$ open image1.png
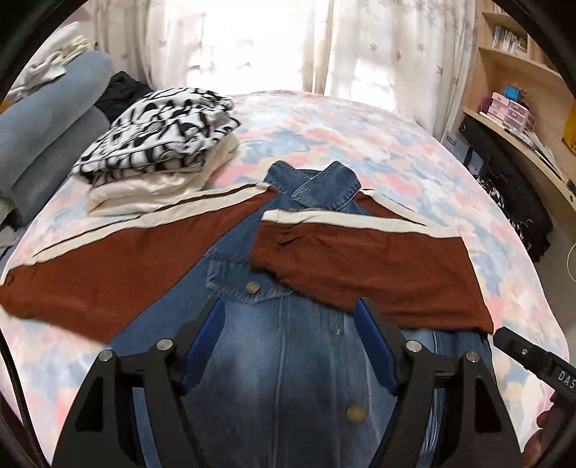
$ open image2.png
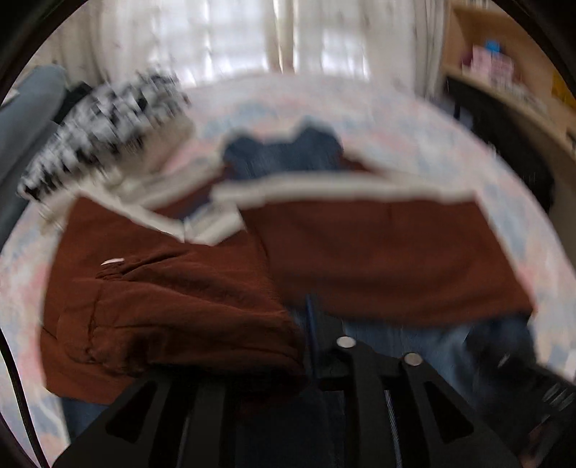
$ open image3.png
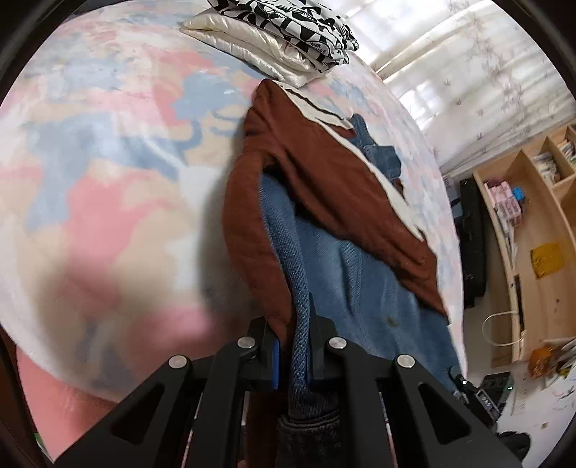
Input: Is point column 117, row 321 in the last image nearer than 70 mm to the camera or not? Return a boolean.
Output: False
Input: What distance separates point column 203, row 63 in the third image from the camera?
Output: 224 mm
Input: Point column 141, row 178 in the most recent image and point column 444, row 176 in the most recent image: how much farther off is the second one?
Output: 1103 mm
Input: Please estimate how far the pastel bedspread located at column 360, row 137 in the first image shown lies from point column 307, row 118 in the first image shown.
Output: 212 mm
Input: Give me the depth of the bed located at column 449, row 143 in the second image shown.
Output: 404 mm
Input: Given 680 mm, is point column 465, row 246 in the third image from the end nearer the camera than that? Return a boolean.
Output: True
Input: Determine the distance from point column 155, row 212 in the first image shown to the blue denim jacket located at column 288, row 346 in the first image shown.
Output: 291 mm
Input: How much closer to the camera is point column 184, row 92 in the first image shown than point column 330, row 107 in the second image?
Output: 104 mm
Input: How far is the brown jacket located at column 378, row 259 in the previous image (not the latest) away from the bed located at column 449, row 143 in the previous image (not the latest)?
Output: 480 mm
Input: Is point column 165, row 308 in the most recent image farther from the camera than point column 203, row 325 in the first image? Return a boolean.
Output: True
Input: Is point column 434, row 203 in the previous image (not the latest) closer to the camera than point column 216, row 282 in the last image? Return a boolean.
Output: False
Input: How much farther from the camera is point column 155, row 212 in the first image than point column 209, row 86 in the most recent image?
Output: 100 mm
